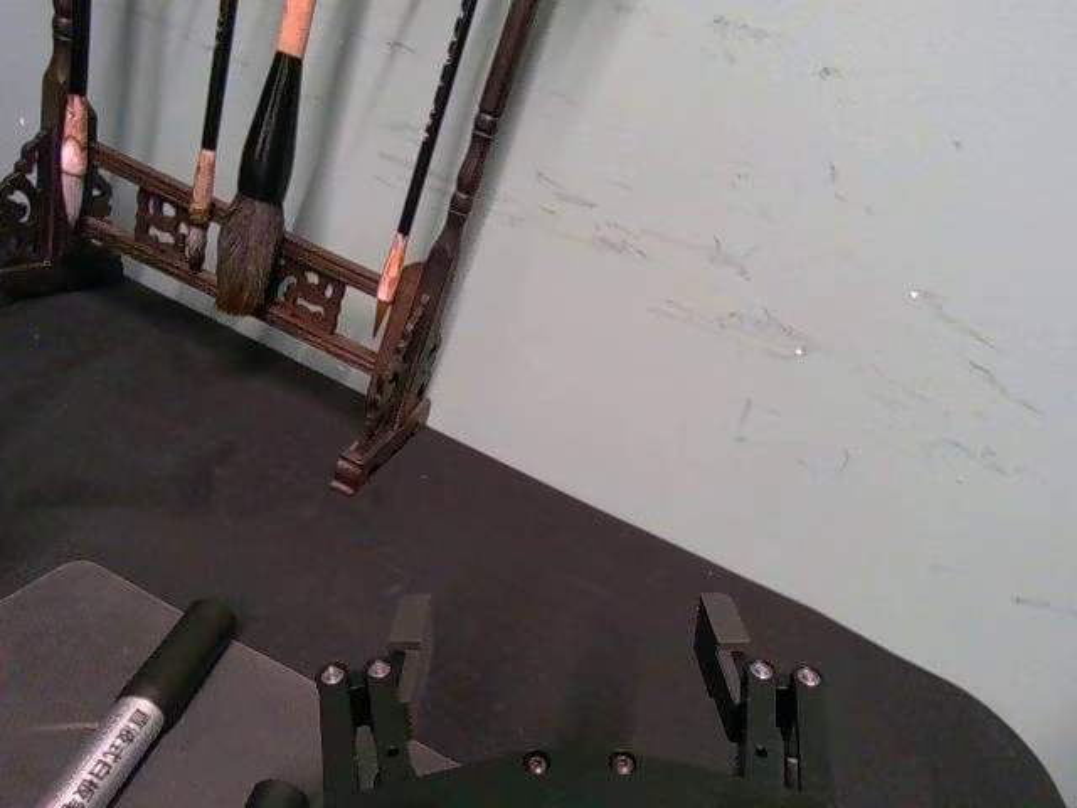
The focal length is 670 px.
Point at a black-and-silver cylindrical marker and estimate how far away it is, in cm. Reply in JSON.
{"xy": [170, 677], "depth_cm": 22.2}
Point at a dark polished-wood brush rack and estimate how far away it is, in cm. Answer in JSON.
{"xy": [46, 256], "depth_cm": 41.5}
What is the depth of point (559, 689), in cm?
29.8
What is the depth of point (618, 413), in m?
0.411
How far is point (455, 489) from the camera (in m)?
0.402
